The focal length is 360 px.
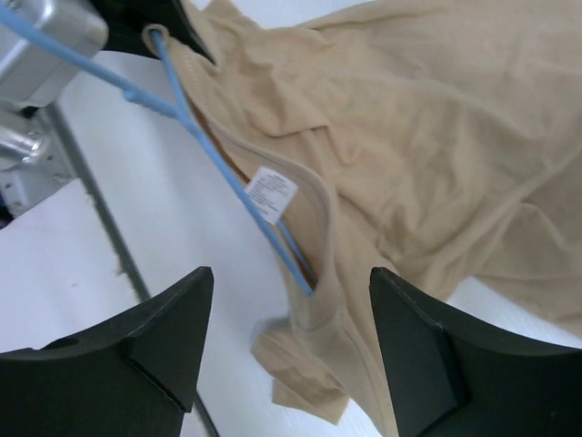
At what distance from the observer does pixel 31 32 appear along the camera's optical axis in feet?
0.34

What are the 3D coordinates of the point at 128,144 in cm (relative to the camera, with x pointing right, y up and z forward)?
(-19.8, 9.2, 41.7)

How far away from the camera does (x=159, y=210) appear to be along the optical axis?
0.40 metres

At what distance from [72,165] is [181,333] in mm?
400

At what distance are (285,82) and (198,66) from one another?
17.2 cm

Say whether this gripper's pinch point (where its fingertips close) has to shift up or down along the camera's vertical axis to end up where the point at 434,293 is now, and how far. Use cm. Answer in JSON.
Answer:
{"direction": "down", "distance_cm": 4.2}

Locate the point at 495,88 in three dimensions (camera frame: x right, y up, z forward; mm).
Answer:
(199, 135, 356)

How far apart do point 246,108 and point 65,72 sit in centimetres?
26.1

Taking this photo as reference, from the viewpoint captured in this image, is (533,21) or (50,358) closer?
(50,358)

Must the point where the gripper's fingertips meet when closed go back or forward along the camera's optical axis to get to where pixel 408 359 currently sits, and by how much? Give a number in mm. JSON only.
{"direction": "back", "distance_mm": 45}

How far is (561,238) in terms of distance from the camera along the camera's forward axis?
318 millimetres

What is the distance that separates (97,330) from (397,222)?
0.30m

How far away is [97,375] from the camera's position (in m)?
0.06

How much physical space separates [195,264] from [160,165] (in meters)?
0.12

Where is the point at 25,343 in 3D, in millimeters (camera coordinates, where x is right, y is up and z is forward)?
(-299, -132, 388)

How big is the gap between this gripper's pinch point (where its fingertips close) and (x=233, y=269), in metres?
0.24

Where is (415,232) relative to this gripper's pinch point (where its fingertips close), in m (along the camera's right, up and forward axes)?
(0.113, 0.013, 0.186)

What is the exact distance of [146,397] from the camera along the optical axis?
0.09 m

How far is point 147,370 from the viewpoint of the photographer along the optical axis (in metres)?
0.09

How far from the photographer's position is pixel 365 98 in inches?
15.05

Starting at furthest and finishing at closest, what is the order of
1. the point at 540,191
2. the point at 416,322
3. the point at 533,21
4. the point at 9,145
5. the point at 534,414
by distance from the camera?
the point at 9,145 → the point at 533,21 → the point at 540,191 → the point at 416,322 → the point at 534,414

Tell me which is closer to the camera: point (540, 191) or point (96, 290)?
point (540, 191)

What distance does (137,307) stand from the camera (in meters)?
0.10

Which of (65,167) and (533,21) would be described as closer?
(533,21)

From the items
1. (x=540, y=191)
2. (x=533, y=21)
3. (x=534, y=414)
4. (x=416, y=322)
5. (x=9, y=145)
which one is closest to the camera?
(x=534, y=414)

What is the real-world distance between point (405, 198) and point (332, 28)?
0.715ft

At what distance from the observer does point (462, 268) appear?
0.32 metres
